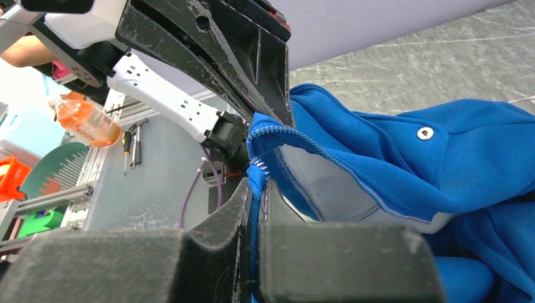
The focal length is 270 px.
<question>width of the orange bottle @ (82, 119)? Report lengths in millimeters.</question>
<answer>Approximately 98 mm.</answer>
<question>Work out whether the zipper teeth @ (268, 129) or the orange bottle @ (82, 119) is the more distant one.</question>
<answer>The orange bottle, I'd say.</answer>
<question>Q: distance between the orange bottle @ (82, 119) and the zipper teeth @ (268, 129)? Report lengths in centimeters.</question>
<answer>Best guess: 82.5 cm.</answer>
